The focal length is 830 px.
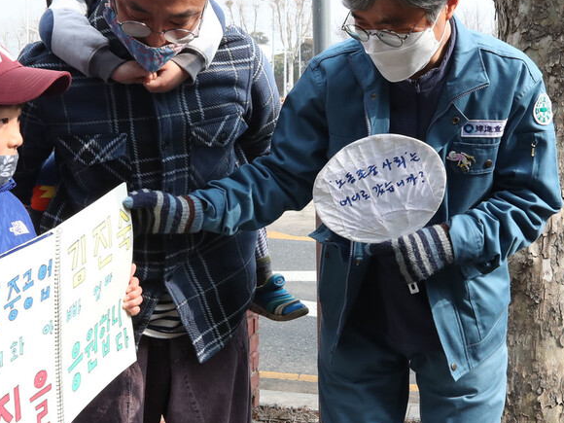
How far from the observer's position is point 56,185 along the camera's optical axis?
2.12m

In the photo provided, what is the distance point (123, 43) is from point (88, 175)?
0.35m

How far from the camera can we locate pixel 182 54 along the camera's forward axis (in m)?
1.91

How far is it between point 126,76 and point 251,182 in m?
0.39

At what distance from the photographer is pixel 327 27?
374cm

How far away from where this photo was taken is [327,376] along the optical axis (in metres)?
2.12

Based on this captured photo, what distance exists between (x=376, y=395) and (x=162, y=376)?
21.5 inches

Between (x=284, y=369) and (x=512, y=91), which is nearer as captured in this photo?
(x=512, y=91)

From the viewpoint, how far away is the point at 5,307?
5.10ft

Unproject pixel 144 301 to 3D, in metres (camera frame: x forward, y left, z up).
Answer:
(2.07, 0.34, -0.23)

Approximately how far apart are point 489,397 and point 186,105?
1013 mm

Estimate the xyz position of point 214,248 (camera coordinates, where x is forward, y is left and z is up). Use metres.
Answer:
(2.16, 0.18, -0.10)

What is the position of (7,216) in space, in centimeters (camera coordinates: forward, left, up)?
(185, 62, -1)

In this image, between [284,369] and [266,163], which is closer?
[266,163]

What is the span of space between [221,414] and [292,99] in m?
0.84

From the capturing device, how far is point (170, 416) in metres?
2.15

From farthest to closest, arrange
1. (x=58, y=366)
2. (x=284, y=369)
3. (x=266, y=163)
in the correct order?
(x=284, y=369) > (x=266, y=163) > (x=58, y=366)

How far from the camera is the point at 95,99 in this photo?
198cm

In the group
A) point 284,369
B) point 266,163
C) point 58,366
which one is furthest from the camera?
point 284,369

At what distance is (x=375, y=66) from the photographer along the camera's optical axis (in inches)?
75.8

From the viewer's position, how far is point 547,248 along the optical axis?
2925 mm

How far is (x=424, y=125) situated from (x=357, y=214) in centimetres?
26

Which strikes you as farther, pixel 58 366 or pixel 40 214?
pixel 40 214
